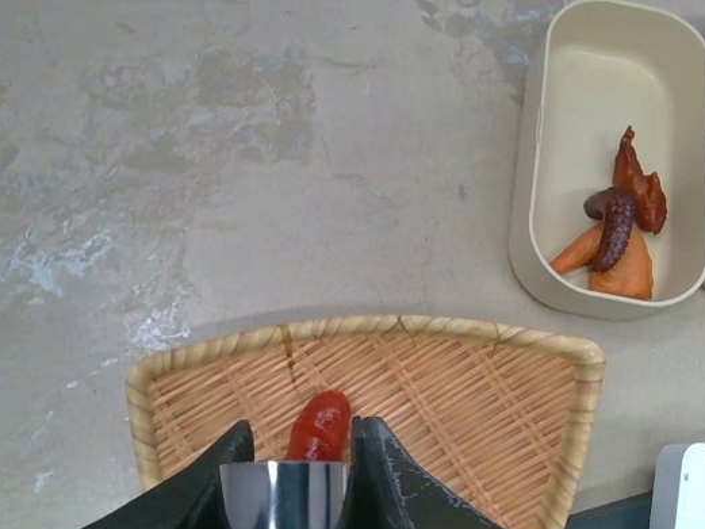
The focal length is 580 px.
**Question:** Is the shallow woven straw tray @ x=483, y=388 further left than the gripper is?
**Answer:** no

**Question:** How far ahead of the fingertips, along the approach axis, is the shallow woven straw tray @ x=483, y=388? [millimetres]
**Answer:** 94 mm along the approach axis.

